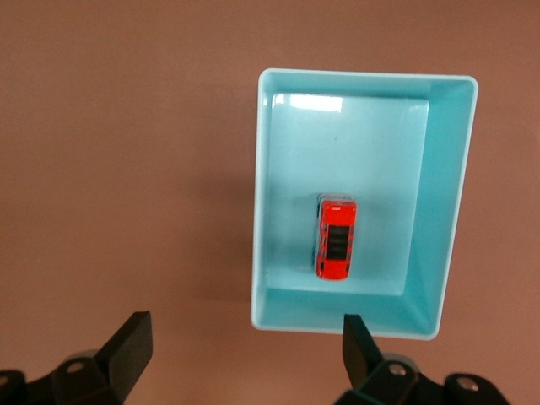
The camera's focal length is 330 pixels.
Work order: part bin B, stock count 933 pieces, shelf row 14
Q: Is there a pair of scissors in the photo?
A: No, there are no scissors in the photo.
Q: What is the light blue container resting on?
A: It is resting on a brown surface.
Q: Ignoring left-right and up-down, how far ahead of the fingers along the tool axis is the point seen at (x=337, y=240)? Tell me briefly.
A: Close to 10.8 in.
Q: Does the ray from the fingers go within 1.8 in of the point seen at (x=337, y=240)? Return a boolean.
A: False
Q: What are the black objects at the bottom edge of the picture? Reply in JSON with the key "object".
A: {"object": "gripper fingers"}
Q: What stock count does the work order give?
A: 933 pieces
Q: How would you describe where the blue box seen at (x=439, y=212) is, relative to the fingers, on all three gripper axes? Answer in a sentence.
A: 9.0 in to the right, 0.8 in up and 10.1 in forward to get there.
